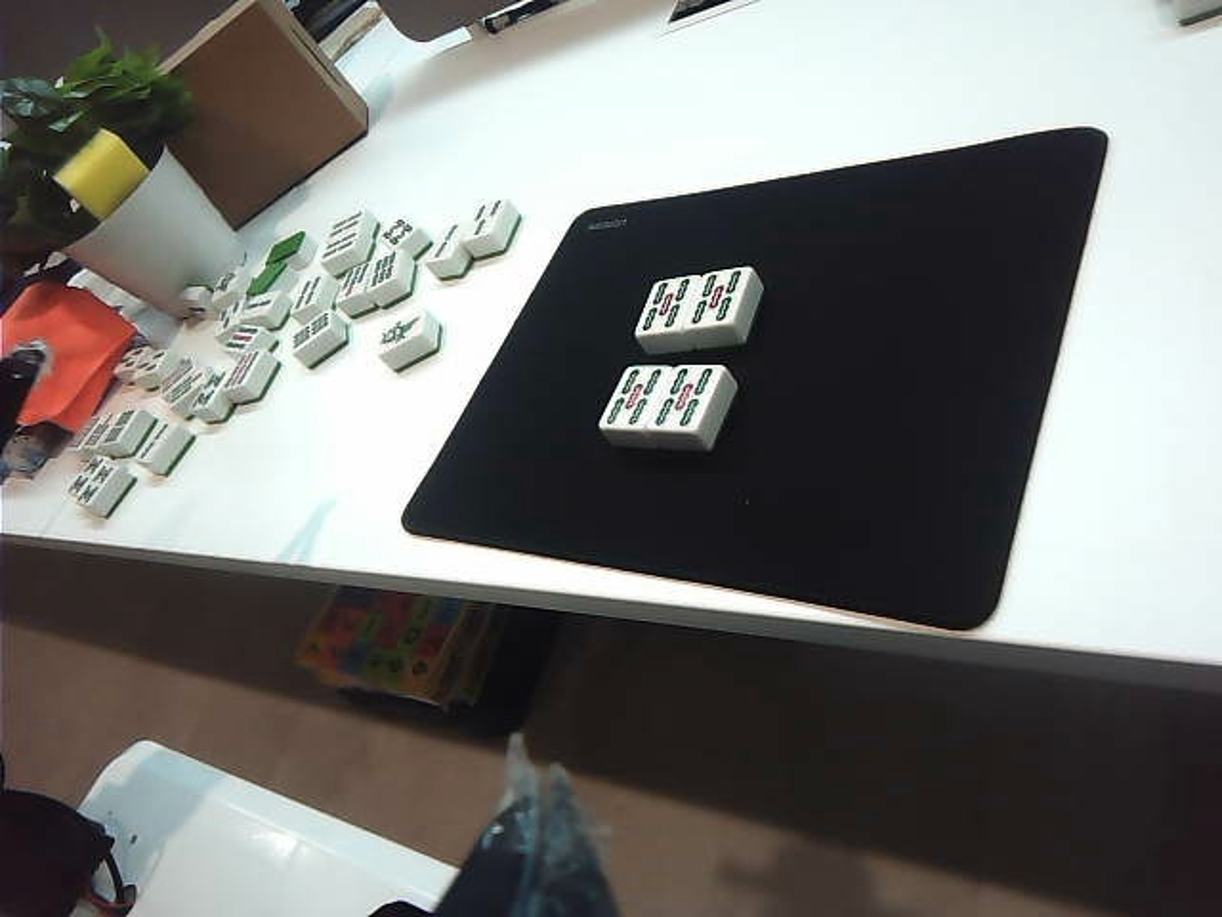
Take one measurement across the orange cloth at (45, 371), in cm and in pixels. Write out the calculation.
Actual span ≈ 16.6 cm
Endpoints: (21, 423), (83, 290)
Span in the image = √((83 - 21)² + (423 - 290)²) = 147 px
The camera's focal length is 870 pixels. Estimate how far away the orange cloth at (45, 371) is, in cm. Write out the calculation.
Depth = focal length · actual span / span in the image = 870 · 16.6 / 147 = 98.2 cm
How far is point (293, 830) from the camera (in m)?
0.46
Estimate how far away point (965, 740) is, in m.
1.11
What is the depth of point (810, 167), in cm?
55.9
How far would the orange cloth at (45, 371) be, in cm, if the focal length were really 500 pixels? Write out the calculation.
Depth = focal length · actual span / span in the image = 500 · 16.6 / 147 = 56.5 cm
